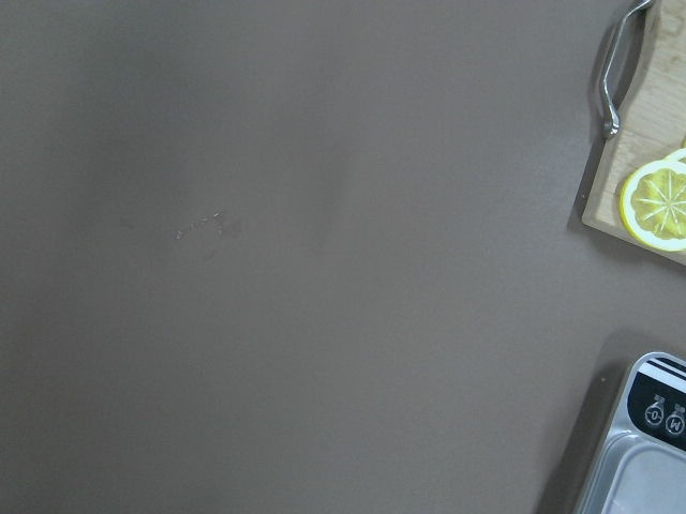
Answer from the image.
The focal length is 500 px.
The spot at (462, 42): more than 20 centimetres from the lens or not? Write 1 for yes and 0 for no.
1
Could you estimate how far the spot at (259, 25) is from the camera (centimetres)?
Its depth is about 32.6 centimetres.
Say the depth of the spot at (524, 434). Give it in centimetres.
I'd say 31.7 centimetres.
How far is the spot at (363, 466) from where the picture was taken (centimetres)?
30.7 centimetres from the camera.
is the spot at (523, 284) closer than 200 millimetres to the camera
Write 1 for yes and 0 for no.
0
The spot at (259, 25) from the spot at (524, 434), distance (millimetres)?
315 millimetres
